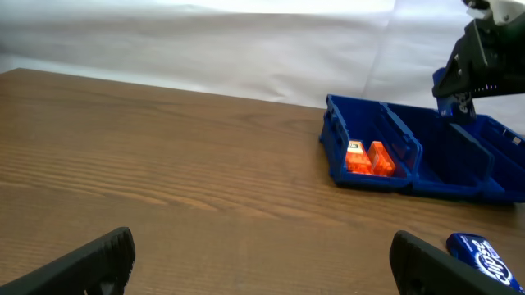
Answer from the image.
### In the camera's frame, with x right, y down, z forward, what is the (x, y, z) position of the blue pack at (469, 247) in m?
[0.229, 0.107, 0.284]

